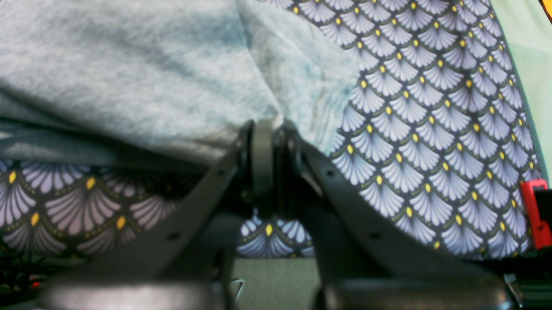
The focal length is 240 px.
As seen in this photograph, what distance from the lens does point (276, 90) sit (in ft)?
0.43

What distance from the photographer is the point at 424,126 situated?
0.19 metres

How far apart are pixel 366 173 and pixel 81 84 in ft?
0.57

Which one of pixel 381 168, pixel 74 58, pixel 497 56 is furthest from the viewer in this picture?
pixel 497 56

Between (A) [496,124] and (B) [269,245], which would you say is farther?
(A) [496,124]

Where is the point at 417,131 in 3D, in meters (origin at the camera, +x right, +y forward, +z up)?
(0.113, 0.189, 0.019)

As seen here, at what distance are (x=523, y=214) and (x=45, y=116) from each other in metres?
0.32

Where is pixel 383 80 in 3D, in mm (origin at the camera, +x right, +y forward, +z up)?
(90, 199, 64)

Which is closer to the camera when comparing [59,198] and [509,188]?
[59,198]

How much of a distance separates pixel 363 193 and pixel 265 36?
0.12m

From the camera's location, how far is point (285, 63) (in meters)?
0.13

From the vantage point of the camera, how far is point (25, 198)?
122 mm

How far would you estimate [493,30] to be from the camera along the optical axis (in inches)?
9.52

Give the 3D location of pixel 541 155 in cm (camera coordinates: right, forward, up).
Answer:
(24.0, 21.0, 0.0)

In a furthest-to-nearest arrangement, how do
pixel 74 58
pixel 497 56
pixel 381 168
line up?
1. pixel 497 56
2. pixel 381 168
3. pixel 74 58

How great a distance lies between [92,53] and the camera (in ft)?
0.38

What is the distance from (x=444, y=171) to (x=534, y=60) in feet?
0.66

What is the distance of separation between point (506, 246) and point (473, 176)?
0.05 meters

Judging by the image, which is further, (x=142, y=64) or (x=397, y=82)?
(x=397, y=82)

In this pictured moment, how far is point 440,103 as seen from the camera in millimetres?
202

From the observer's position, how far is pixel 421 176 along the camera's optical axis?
17.7cm

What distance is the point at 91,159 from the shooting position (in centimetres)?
12.3

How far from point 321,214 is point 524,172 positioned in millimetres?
232
